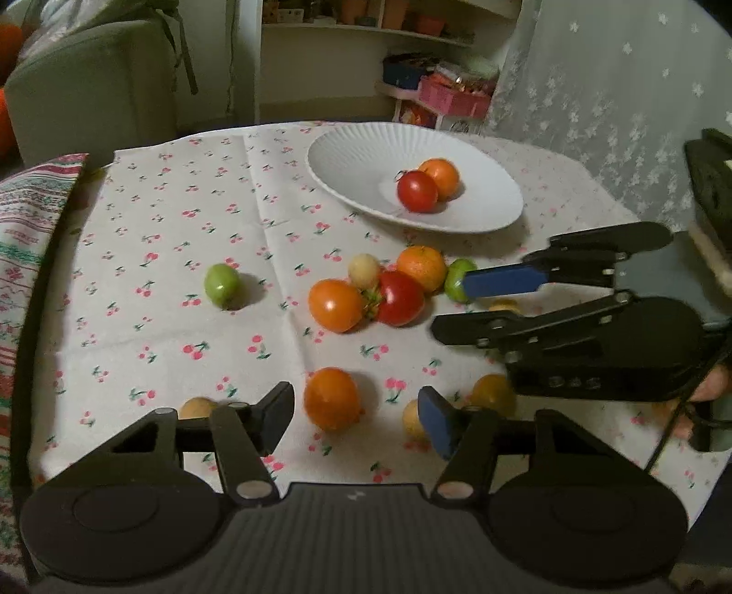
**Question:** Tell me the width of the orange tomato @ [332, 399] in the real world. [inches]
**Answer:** approx. 1.2 in

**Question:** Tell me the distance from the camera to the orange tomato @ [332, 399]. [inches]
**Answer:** approx. 6.6 in

